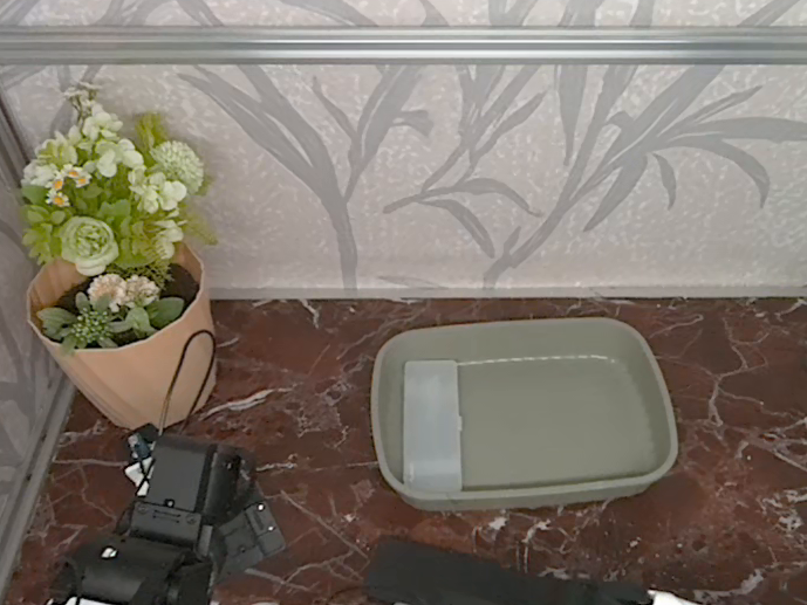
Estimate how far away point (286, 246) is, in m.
1.210
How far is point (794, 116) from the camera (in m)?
1.062
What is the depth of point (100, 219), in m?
0.909
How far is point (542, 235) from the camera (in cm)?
120.5
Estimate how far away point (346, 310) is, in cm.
122.2
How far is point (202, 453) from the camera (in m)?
0.614
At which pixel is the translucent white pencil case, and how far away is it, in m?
(430, 424), 1.066 m
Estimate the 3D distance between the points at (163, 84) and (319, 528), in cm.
55.3
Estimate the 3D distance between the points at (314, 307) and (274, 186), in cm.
18.0
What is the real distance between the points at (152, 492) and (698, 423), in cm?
71.4
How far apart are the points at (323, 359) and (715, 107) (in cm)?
59.5
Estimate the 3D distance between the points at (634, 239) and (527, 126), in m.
0.247
